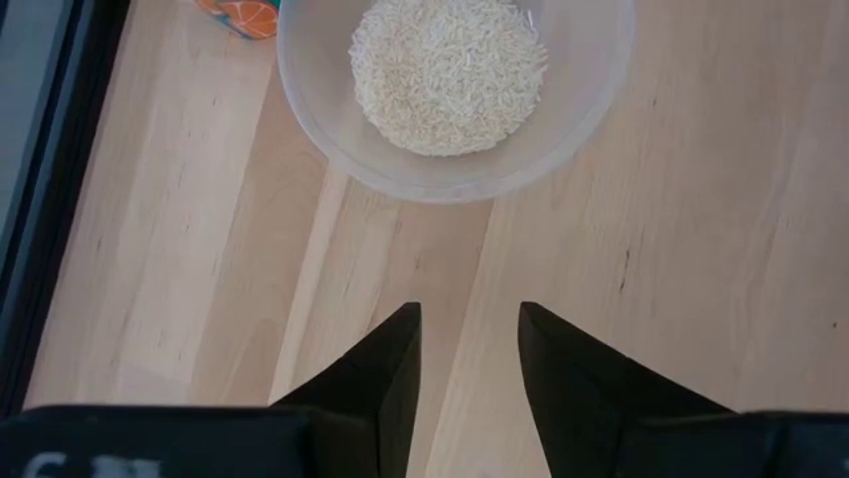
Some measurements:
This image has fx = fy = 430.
Question: Left or right of the gripper: the bowl near <585, 27>?
Options: right | left
Answer: right

Question: I need the approach-axis distance from the fingertips to the bowl near <585, 27>.
Options: 1.7 centimetres | 12.7 centimetres | 3.3 centimetres | 6.4 centimetres
Answer: 12.7 centimetres

Question: Operator here: in the gripper camera, should I jog up or down to aim at the bowl near <585, 27>?
Options: down | up
Answer: up

